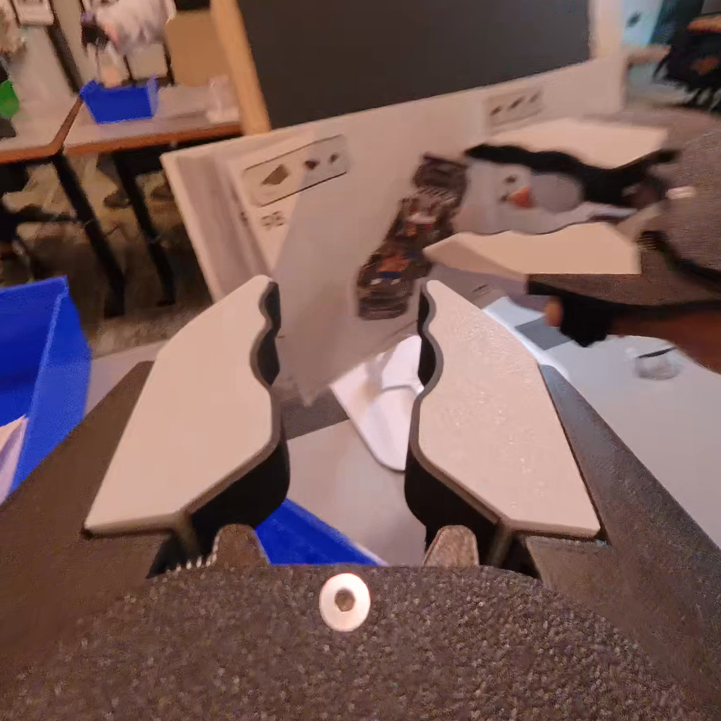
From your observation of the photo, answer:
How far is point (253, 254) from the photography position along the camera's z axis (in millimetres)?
189

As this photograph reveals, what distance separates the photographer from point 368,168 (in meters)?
0.207

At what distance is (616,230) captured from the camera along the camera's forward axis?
0.581ft

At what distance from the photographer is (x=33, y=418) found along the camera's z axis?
30.3 cm

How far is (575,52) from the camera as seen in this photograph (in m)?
0.288

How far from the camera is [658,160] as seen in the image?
184 millimetres

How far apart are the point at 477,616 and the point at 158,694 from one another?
34 mm

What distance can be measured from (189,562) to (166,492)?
1.2 centimetres

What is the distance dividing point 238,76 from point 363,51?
6.9 centimetres

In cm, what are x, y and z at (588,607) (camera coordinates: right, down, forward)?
(2.8, 3.0, 5.7)

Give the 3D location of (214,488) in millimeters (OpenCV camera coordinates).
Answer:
(-23, 19, 67)

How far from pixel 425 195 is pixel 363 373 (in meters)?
0.250

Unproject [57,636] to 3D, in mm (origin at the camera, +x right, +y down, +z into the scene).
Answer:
(-35, 31, 52)

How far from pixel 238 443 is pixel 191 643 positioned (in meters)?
0.030

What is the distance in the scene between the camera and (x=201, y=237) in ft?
0.647

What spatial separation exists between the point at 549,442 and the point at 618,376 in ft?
1.459

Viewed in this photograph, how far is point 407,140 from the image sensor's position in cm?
21.5

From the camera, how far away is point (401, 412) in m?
0.420
